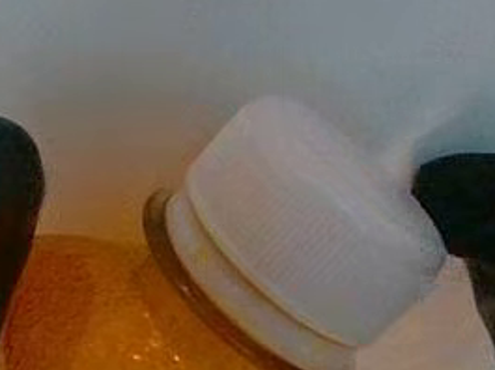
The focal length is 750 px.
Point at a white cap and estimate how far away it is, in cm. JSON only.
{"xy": [312, 247], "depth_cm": 7.9}
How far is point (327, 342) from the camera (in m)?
0.083
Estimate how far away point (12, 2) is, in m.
0.100
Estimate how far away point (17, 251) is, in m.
0.082
